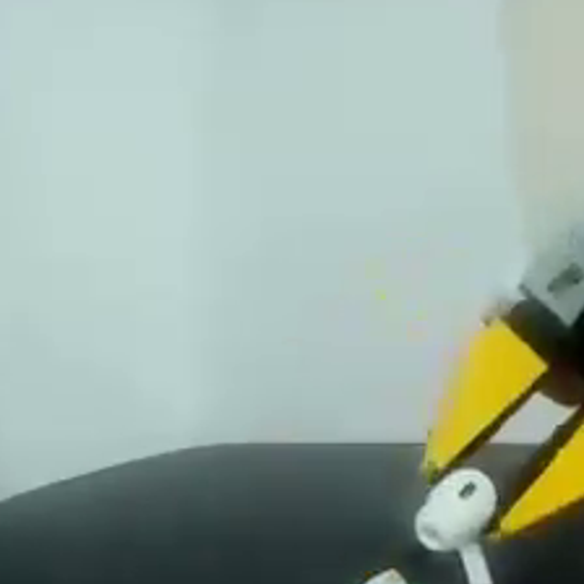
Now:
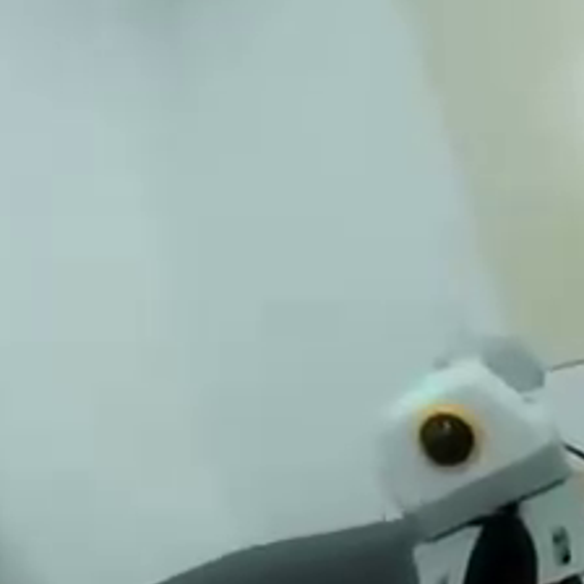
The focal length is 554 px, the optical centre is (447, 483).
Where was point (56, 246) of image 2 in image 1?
[80, 110]
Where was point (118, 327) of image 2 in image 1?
[125, 202]
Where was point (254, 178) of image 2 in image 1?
[295, 81]
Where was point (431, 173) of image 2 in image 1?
[476, 113]
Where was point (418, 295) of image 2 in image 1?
[435, 229]
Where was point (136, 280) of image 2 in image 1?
[153, 159]
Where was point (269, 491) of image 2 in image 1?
[242, 395]
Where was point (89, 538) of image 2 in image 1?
[53, 411]
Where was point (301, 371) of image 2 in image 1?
[299, 280]
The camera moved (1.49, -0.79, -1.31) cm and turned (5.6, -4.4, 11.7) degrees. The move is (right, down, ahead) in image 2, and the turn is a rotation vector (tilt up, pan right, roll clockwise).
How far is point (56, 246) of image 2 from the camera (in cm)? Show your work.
Same point in image 1: (80, 110)
Lens distortion: too large to triangulate
Estimated depth ~ 55.5 cm
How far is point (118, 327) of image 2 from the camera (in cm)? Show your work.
Same point in image 1: (125, 202)
Lens distortion: too large to triangulate
Estimated depth ~ 65.8 cm
